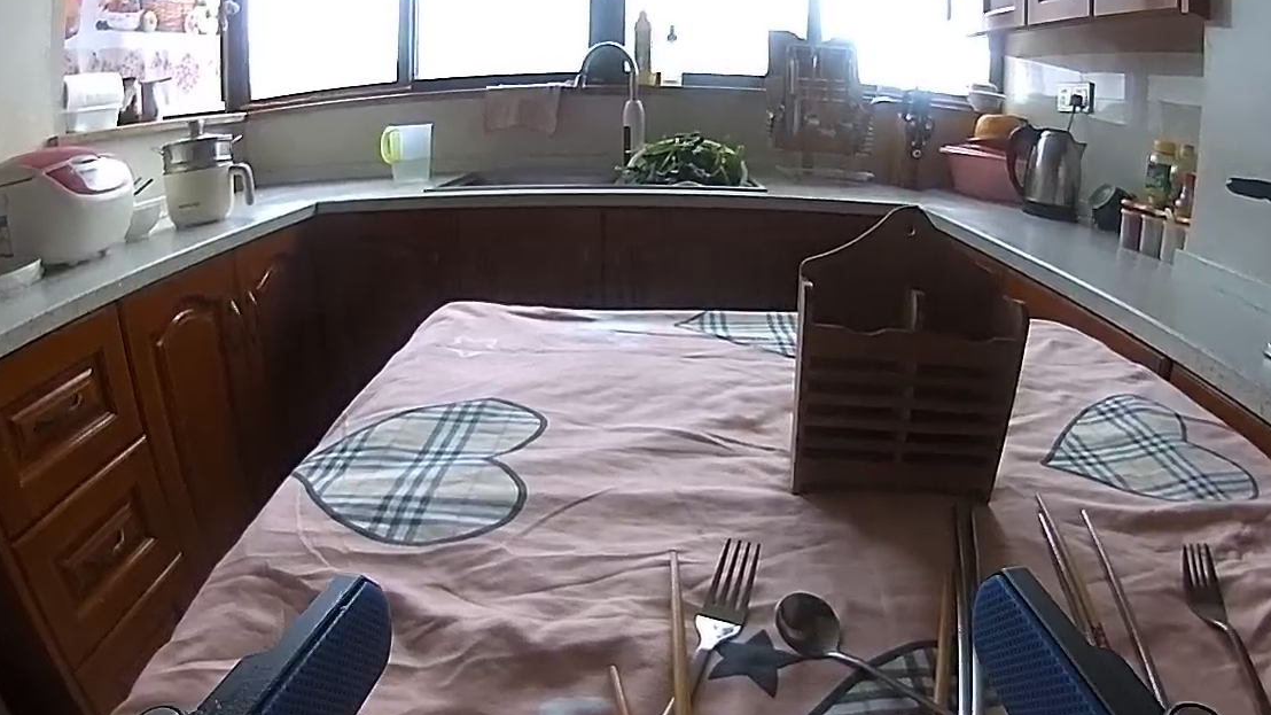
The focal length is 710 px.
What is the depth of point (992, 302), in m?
0.454
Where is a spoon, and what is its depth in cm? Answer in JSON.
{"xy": [810, 630], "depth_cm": 32.6}
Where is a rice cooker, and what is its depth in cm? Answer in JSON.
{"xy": [83, 216], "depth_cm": 87.6}
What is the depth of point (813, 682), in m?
0.296
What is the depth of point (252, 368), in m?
1.282
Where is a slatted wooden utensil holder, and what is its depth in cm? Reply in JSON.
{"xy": [912, 340], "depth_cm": 41.5}
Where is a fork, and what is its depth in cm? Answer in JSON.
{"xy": [1199, 562], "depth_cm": 33.7}
